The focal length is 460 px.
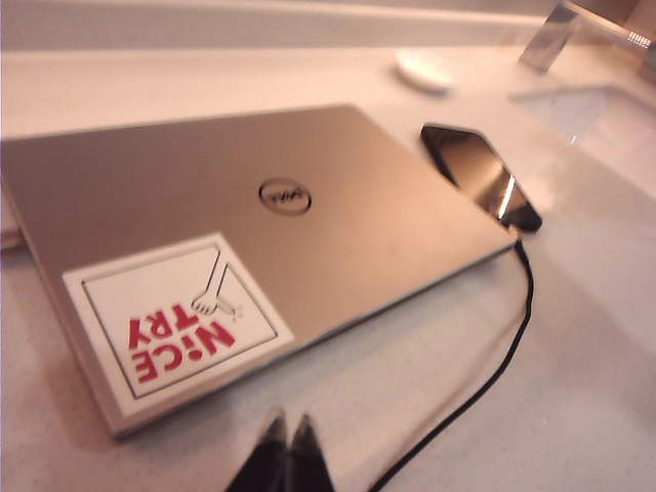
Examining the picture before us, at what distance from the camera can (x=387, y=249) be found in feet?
1.093

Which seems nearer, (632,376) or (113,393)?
(113,393)

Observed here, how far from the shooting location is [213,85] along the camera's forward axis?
1.593ft

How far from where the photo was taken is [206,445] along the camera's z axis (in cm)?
22.4

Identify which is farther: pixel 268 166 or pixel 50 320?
pixel 268 166

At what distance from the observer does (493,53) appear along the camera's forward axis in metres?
0.858

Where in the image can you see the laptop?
(257, 247)

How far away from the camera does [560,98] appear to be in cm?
79.4

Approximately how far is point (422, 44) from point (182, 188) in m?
0.571

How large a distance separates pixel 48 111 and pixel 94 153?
0.098 metres

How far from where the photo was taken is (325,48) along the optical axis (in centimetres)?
63.7

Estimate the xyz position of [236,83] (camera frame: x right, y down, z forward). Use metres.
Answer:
(-0.108, -0.177, 0.503)

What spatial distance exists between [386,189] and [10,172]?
0.264 metres

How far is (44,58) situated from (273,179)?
0.268 m

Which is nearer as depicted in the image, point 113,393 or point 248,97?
point 113,393

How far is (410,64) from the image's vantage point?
667 millimetres

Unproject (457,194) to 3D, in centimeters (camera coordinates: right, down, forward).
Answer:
(10.8, -4.7, 41.5)

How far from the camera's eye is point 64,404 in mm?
220
